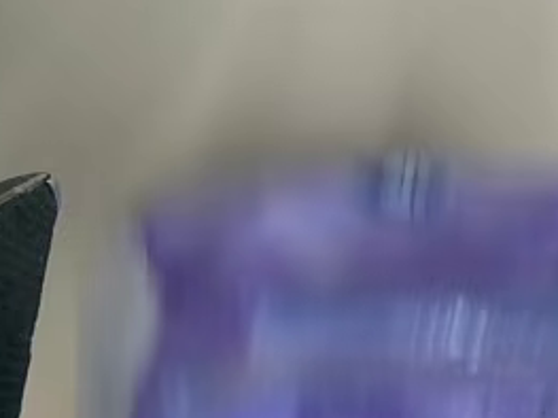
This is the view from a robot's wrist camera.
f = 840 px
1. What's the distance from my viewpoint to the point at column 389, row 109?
About 22 centimeters.
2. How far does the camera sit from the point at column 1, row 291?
I'd estimate 9 centimeters.
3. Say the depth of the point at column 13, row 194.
It's roughly 9 centimeters from the lens.
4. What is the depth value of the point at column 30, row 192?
Estimated at 10 centimeters.
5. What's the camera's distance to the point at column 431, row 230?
Estimated at 16 centimeters.
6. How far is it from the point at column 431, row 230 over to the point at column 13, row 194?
The distance is about 9 centimeters.
